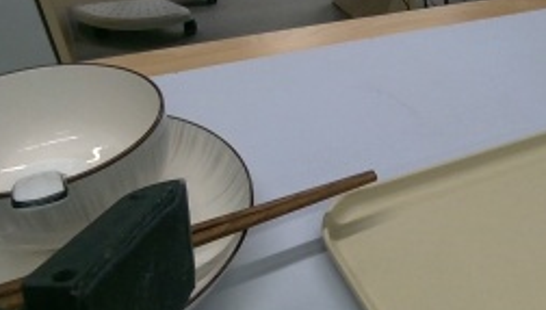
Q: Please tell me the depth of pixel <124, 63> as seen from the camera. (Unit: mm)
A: around 465 mm
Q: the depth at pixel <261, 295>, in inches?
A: around 9.5 in
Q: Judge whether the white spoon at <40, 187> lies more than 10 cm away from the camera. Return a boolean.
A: true
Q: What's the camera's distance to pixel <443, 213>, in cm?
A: around 27.8 cm
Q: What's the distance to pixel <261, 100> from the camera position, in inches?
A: around 15.4 in
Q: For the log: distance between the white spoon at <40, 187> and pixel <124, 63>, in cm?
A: around 30.7 cm
